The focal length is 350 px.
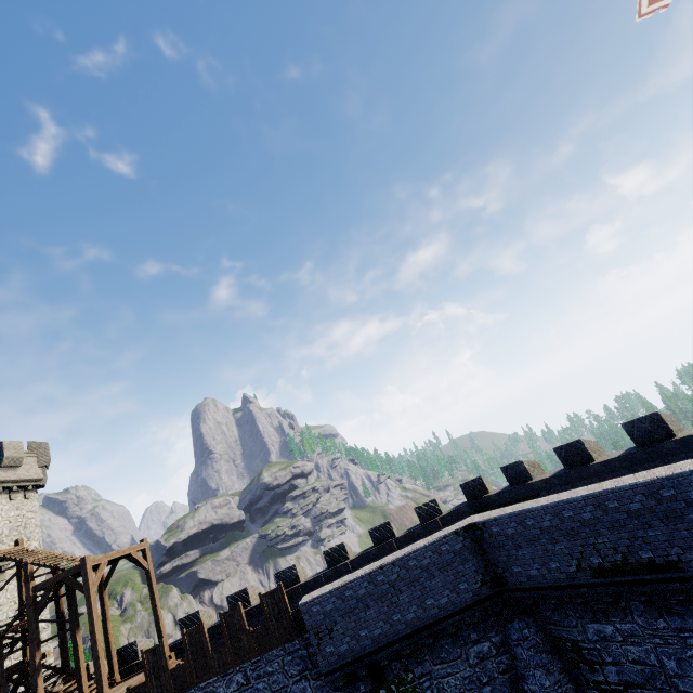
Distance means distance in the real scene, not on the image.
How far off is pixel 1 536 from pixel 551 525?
105ft

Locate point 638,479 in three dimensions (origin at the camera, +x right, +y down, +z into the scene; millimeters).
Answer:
(8882, 4037, 10547)

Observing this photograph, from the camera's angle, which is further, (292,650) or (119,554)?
(119,554)

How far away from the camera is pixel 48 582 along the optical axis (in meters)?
16.4

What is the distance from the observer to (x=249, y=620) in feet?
61.1

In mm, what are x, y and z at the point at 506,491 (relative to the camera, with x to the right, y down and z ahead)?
(8117, 7346, 17609)

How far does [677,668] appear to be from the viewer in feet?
34.3

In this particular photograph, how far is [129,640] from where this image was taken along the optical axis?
67.7m

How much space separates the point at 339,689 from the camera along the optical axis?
14.1m

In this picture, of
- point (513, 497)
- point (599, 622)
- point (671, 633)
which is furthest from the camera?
point (513, 497)

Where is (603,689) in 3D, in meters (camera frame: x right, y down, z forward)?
(8.90, 11.86, 11.99)

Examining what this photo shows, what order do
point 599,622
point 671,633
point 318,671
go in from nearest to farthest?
point 671,633, point 599,622, point 318,671

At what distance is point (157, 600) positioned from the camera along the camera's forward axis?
1902cm

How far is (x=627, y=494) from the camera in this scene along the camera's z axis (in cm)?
1058

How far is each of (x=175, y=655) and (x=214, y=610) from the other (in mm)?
77921

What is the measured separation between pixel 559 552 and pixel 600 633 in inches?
114

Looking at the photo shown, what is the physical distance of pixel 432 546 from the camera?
1483 centimetres

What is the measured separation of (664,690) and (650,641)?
143 centimetres

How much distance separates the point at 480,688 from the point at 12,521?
97.1ft

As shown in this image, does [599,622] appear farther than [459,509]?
No

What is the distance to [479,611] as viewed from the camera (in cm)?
1395

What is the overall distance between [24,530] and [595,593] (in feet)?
109

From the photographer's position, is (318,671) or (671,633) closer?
(671,633)
